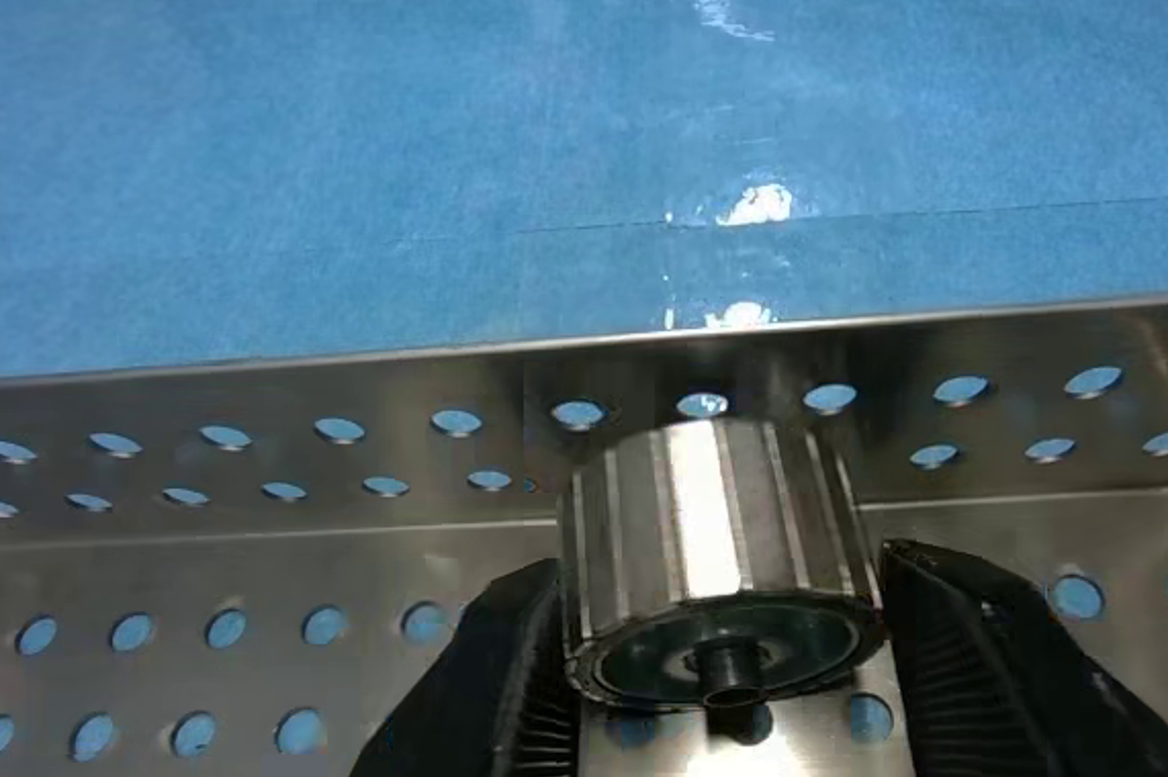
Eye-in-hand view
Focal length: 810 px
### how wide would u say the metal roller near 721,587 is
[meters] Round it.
0.03

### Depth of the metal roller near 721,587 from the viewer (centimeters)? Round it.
8

